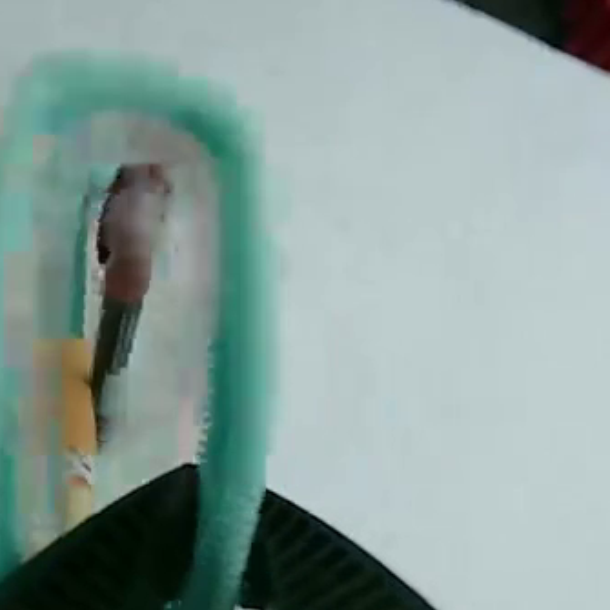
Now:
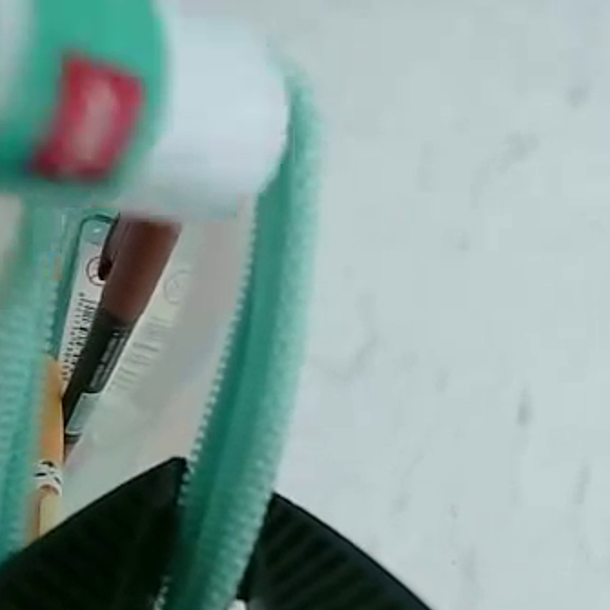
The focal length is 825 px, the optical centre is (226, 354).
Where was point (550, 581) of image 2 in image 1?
out of view
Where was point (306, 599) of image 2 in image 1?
on the gripper
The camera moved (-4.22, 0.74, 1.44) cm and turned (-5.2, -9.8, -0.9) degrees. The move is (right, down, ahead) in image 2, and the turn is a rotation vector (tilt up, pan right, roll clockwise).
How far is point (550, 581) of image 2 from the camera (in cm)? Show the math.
Same point in image 1: out of view, so can't triangulate
Estimated depth ~ 30.5 cm
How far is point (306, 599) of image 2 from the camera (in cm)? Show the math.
Same point in image 1: it moves with the camera, so can't triangulate
Estimated depth ~ 10.3 cm
